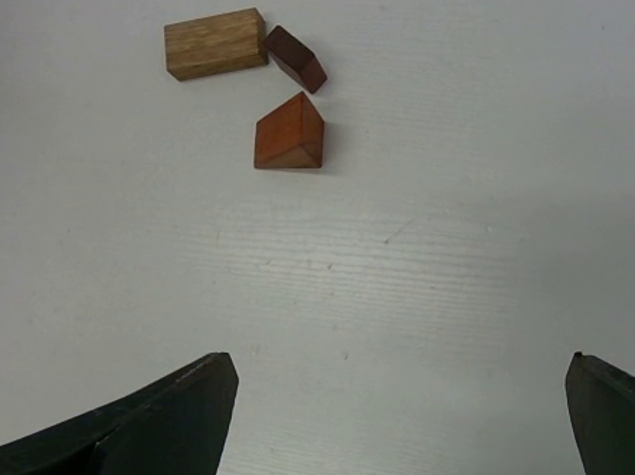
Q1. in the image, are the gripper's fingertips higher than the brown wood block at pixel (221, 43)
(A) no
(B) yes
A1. (A) no

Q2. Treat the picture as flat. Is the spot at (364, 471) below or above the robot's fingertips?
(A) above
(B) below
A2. (B) below

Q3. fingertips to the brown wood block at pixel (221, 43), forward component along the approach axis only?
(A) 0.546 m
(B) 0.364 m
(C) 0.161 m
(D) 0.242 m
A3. (D) 0.242 m

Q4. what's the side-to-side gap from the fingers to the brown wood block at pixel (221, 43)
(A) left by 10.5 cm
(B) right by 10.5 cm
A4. (A) left by 10.5 cm

